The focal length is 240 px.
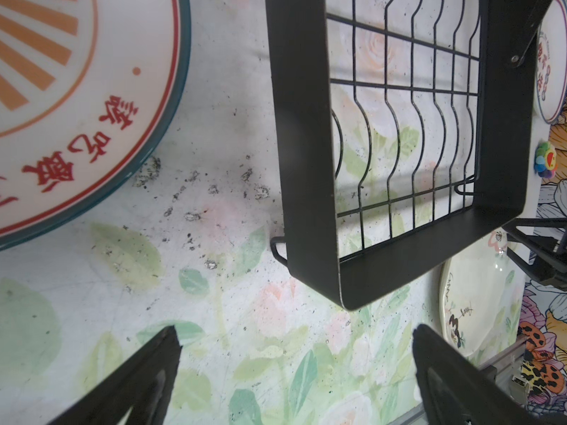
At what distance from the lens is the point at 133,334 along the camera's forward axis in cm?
14.4

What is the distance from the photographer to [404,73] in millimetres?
222

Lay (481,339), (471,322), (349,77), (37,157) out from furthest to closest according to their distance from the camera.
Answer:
1. (481,339)
2. (471,322)
3. (349,77)
4. (37,157)

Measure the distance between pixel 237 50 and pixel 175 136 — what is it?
65mm

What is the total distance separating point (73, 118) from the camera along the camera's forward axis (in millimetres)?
114

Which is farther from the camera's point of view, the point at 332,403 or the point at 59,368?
the point at 332,403

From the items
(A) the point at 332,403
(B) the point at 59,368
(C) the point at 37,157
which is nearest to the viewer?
(C) the point at 37,157

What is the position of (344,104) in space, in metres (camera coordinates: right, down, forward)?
(0.051, -0.084, 0.192)

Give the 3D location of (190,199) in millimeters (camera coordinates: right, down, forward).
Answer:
(-56, -8, 149)

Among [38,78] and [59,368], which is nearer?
[38,78]

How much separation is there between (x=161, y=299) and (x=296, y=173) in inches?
4.19

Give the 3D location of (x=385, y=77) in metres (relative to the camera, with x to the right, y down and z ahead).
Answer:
(0.091, -0.113, 0.205)

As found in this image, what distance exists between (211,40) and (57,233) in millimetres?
126

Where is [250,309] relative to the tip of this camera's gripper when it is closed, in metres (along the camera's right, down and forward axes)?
(-0.029, 0.018, 0.083)

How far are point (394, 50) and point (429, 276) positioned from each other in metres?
0.248

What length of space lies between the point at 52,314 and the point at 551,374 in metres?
0.879

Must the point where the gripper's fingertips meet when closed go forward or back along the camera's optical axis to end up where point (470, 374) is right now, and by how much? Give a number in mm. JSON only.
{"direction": "back", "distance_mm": 28}

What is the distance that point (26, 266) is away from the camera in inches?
4.68

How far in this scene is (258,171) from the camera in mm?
168

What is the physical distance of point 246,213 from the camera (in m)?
0.167

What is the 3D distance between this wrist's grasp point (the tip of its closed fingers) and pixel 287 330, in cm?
11.0

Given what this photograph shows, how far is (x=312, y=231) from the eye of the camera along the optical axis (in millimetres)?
124

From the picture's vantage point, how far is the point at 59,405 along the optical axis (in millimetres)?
132

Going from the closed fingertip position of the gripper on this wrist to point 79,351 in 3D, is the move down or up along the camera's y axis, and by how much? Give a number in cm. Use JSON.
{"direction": "down", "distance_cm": 1.9}

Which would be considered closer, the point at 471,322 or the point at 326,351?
the point at 326,351

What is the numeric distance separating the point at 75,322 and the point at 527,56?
422 millimetres

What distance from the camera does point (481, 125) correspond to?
0.879 feet
